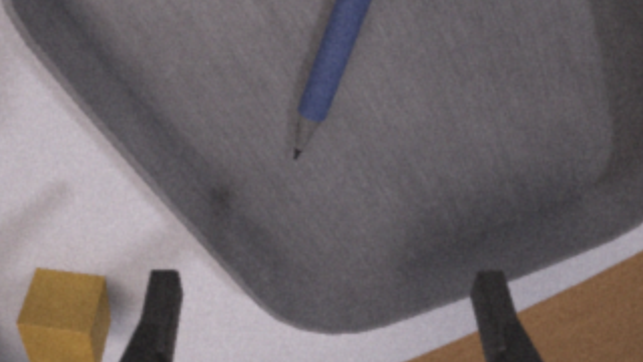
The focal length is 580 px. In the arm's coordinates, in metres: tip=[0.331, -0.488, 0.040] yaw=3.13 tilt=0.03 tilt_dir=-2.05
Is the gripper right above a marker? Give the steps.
Marker: pixel (336, 45)
Where the gripper would land: (309, 54)
Offset right in the picture ≈ 0.009 m
Offset up in the picture ≈ 0.011 m
Picture right, in the arm's axes = (cos(yaw), sin(yaw)) = (cos(3.13), sin(3.13)) = (-1.000, 0.012)
Picture up, in the arm's axes = (-sin(yaw), cos(yaw)) = (-0.012, -1.000)
Move = offset right × picture right + offset up × picture up = 0.009 × (-1.000, 0.012) + 0.011 × (-0.012, -1.000) = (-0.009, -0.011) m
New position = tip + move = (0.331, -0.488) + (-0.009, -0.011) = (0.322, -0.499) m
Length of the move = √((-0.009)² + (-0.011)²) = 0.014 m
Lined up (within 0.02 m)? 0.014 < 0.02, so yes
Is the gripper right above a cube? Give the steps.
Cube: pixel (65, 320)
Where the gripper would land: (309, 54)
Offset right in the picture ≈ -0.130 m
Offset up in the picture ≈ -0.137 m
Picture right, in the arm's axes = (cos(yaw), sin(yaw)) = (cos(3.13), sin(3.13)) = (-1.000, 0.012)
Picture up, in the arm's axes = (-sin(yaw), cos(yaw)) = (-0.012, -1.000)
Move = offset right × picture right + offset up × picture up = -0.130 × (-1.000, 0.012) + (-0.137) × (-0.012, -1.000) = (0.132, 0.135) m
New position = tip + move = (0.331, -0.488) + (0.132, 0.135) = (0.463, -0.353) m
Length of the move = √(0.132² + 0.135²) = 0.189 m
Lined up (within 0.02 m)? 0.189 ≥ 0.02, so no
